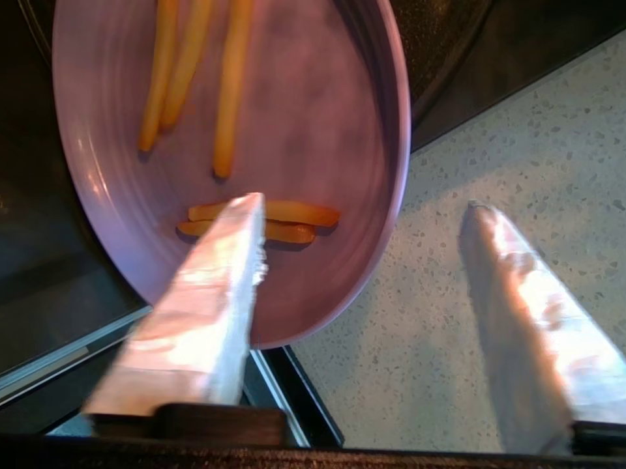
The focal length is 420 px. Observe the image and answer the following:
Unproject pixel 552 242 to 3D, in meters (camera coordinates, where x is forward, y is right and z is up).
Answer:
(0.192, 0.113, -0.004)

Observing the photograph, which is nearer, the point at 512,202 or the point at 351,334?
the point at 512,202

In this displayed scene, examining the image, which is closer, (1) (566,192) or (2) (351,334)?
(1) (566,192)

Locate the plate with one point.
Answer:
(308, 131)

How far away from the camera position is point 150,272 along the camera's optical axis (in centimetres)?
22.5

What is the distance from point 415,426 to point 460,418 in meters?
0.033

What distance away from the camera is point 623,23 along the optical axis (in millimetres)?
150

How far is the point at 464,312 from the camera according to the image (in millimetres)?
225

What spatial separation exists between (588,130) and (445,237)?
80 mm

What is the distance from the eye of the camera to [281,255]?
7.41 inches

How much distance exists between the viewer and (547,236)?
0.193 metres

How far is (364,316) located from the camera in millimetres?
260

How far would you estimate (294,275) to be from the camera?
0.183 meters

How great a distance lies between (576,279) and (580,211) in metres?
0.033

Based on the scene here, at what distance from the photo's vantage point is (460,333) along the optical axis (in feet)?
0.755

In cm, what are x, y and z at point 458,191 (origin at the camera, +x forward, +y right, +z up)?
(20.8, 7.3, 2.1)

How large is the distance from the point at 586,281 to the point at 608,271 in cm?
1.0
